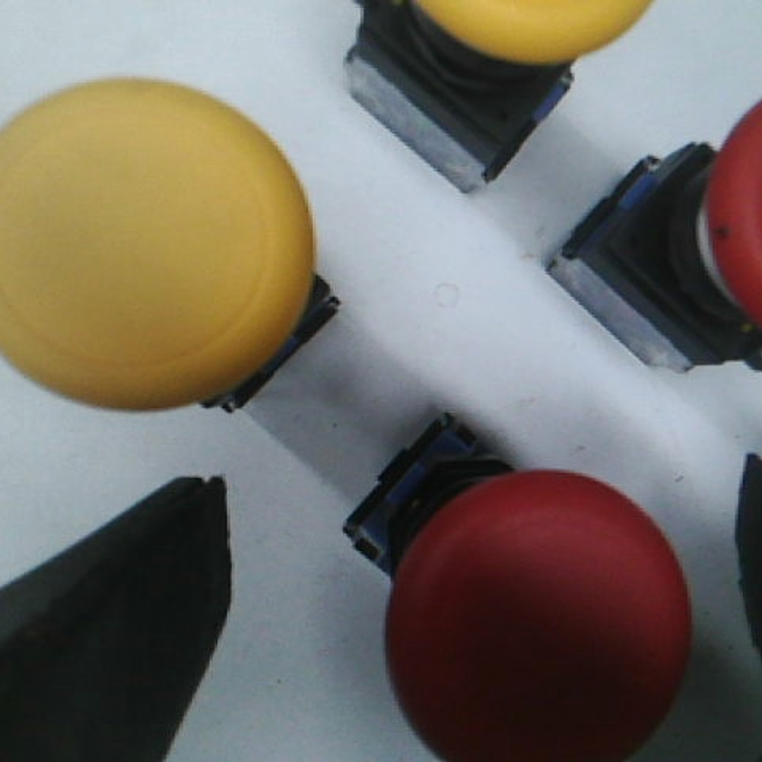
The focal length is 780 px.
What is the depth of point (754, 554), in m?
0.109
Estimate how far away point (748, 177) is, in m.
0.103
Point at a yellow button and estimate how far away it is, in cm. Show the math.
Pixel: (143, 242)
Opposite edges: (143, 80), (143, 408)
Size in pixels = 408 - 80 = 328 px
Physical size ~ 3.7 cm
Distance = focal length * physical size / size in pixels = 780 * 3.7 / 328 = 8.8 cm
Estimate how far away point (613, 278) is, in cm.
14.6
